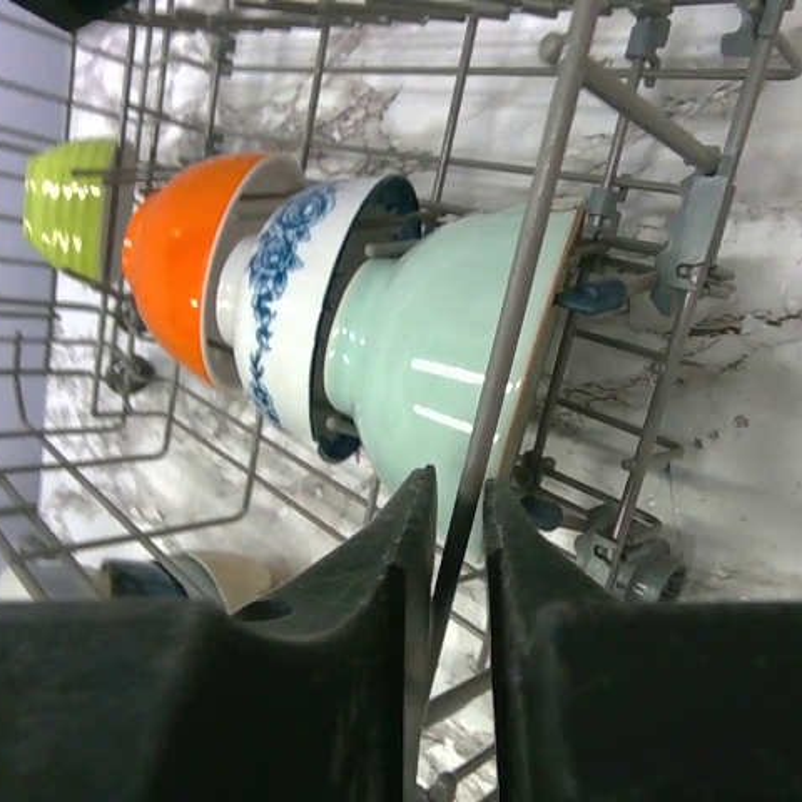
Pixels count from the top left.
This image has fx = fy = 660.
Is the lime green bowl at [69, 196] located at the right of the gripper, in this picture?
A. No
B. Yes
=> A
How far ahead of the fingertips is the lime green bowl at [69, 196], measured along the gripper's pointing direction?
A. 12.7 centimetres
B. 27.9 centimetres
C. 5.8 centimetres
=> B
